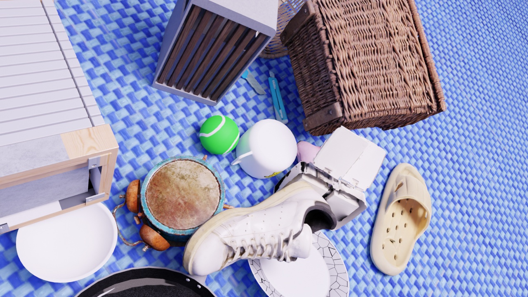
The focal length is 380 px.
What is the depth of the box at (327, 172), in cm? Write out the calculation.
Edge pixels: (384, 150), (333, 229)
Physical size across the line of sight ≈ 15.9 cm
Size in the image = √((384 − 333)² + (229 − 150)²) = 94 px
Depth = focal length × physical size ÷ size in the image = 380 × 15.9 ÷ 94 = 64.3 cm
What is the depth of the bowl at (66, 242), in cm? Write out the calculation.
Edge pixels: (21, 262), (117, 231)
Physical size across the line of sight ≈ 12.8 cm
Size in the image = √((117 − 21)² + (262 − 231)²) = 101 px
Depth = focal length × physical size ÷ size in the image = 380 × 12.8 ÷ 101 = 48.2 cm
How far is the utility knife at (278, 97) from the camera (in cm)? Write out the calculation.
Edge pixels: (270, 71), (282, 123)
Physical size across the line of sight ≈ 10.4 cm
Size in the image = √((282 − 270)² + (123 − 71)²) = 53 px
Depth = focal length × physical size ÷ size in the image = 380 × 10.4 ÷ 53 = 74.6 cm
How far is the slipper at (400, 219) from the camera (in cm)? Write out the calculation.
Edge pixels: (415, 167), (385, 274)
Physical size across the line of sight ≈ 22.3 cm
Size in the image = √((415 − 385)² + (274 − 167)²) = 111 px
Depth = focal length × physical size ÷ size in the image = 380 × 22.3 ÷ 111 = 76.3 cm
